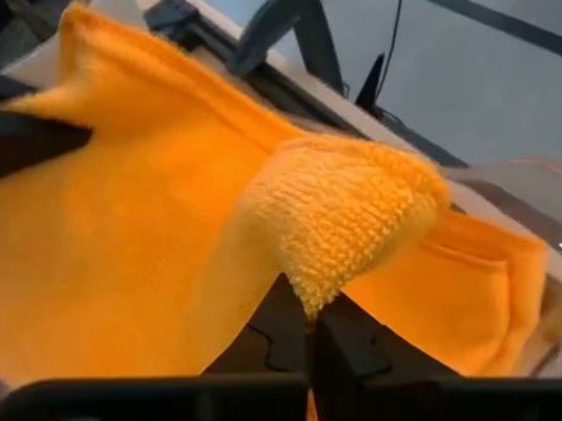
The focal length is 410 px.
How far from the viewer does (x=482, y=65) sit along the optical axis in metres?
1.292

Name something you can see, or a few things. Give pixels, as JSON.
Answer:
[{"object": "clear plastic tray", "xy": [561, 206]}]

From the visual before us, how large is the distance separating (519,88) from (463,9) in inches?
16.35

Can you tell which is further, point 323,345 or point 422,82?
point 422,82

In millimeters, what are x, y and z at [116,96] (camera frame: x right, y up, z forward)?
(-55, 38, 138)

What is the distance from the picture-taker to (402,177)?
0.329 feet

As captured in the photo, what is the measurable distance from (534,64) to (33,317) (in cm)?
145.6

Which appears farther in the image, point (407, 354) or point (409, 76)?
point (409, 76)

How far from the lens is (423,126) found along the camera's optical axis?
1252 mm

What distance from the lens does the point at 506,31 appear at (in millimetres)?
1340

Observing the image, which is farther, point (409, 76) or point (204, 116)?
point (409, 76)

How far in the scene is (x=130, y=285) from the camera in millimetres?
157

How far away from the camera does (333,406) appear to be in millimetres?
76

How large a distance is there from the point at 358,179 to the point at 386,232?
0.015m

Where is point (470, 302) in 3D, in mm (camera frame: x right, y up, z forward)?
(90, -44, 196)

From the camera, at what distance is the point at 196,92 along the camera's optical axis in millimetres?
147

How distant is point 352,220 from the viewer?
95 millimetres

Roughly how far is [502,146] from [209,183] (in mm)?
1191
